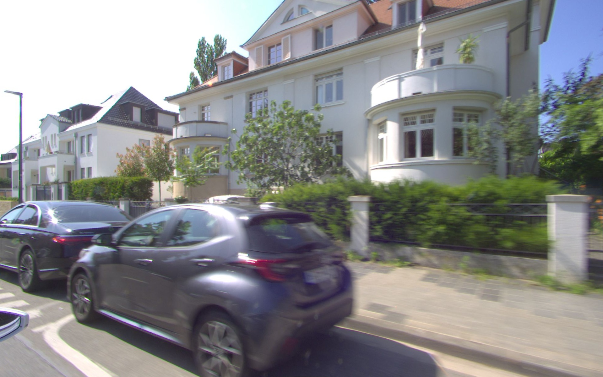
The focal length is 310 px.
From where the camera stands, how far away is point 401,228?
6753mm

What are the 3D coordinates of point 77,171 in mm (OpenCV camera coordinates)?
(-22072, -2202, 30350)

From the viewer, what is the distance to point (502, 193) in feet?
18.7

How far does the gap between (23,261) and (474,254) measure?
26.0 ft

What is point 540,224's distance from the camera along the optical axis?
17.9 feet

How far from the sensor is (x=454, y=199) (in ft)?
20.3

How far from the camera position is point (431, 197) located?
641 centimetres

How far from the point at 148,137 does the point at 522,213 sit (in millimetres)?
33355

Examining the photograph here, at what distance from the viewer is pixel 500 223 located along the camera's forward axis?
569 centimetres

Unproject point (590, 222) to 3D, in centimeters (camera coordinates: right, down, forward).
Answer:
(461, 44, 494)

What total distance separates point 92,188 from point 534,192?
684 inches

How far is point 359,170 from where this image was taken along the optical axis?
14.5 meters

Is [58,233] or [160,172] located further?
[160,172]

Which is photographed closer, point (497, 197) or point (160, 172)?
point (497, 197)

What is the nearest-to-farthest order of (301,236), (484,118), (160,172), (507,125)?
(301,236)
(507,125)
(484,118)
(160,172)

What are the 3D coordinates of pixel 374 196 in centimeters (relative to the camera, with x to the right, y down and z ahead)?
(166, 5, 702)

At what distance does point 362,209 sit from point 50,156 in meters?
35.6

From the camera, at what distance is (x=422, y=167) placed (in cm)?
1125

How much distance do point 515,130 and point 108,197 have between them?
1617cm

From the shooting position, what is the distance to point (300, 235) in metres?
3.87

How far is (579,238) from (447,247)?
1961mm

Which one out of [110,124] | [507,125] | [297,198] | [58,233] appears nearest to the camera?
[58,233]

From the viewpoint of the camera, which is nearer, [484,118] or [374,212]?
[374,212]
